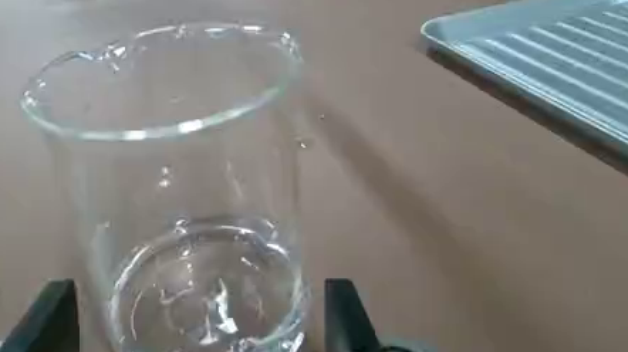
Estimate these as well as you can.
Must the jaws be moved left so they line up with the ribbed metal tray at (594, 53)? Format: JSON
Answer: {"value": false}
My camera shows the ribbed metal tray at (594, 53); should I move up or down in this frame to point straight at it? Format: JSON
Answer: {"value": "up"}
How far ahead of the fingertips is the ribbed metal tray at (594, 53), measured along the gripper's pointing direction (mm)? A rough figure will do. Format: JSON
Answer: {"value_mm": 195}
